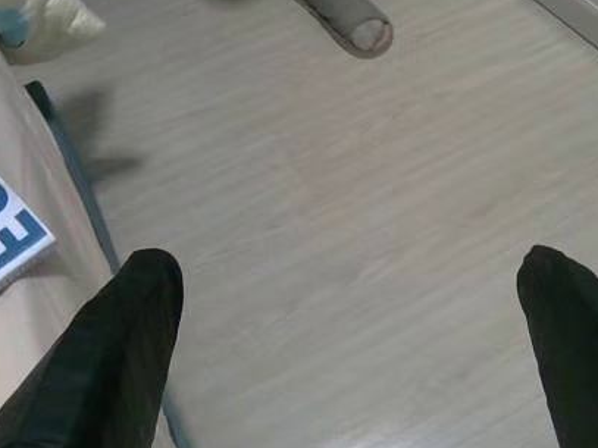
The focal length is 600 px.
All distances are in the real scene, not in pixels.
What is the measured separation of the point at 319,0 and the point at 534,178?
0.49 meters

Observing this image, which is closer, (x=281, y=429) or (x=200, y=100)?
(x=281, y=429)

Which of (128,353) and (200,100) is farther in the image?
(200,100)

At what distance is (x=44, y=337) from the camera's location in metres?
0.37

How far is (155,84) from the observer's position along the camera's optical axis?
1070 millimetres

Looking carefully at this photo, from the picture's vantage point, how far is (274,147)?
0.97m

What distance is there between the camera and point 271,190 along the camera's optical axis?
36.71 inches

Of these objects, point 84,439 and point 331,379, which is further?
point 331,379

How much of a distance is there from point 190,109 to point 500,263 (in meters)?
0.56

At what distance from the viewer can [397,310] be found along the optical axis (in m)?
0.81

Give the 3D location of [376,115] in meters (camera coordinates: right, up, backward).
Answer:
(0.128, 0.179, -0.996)

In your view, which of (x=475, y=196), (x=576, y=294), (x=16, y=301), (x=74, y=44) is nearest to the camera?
(x=576, y=294)

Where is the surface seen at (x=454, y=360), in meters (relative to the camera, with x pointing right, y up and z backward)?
(0.197, -0.173, -0.772)

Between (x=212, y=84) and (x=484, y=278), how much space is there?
22.24 inches

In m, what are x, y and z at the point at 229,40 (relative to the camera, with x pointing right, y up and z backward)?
(-0.129, 0.341, -1.117)

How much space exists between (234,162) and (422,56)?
388 millimetres

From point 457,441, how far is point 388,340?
0.15m

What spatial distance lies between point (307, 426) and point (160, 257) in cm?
68.7

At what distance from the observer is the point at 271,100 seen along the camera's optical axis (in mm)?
1028

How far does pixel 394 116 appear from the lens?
0.99 m

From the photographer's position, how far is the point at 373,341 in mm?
794

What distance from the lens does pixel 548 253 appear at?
0.10 metres

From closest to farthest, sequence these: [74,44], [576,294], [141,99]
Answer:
[576,294] < [74,44] < [141,99]
